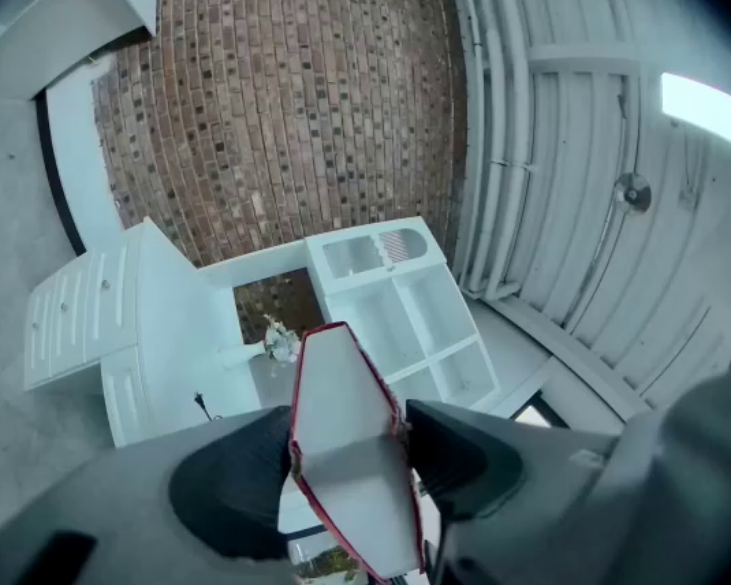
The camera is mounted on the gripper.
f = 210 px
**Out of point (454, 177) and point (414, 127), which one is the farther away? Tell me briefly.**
Point (454, 177), I'd say.

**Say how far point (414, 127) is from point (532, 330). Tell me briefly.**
Looks like 5.3 feet.

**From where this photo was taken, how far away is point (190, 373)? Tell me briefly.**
That's 1.6 feet.

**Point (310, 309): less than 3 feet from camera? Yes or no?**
no

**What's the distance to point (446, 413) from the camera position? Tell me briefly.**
It's about 0.2 feet away.

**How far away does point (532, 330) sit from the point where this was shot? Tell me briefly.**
Approximately 4.5 feet.

